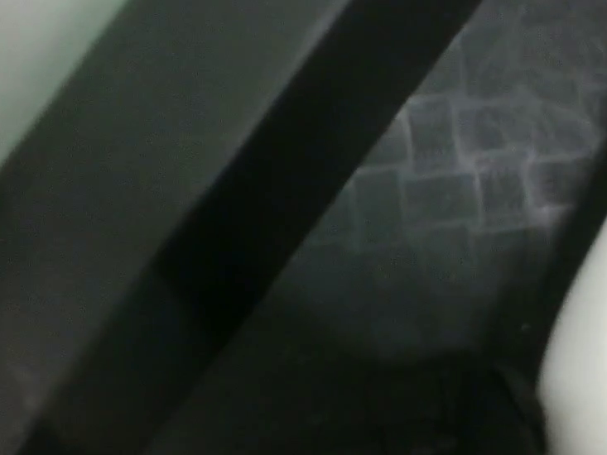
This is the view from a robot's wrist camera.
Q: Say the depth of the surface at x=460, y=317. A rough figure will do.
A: about 5 inches
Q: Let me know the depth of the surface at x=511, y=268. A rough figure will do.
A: about 5 inches
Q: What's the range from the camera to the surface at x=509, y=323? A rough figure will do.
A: about 5 inches
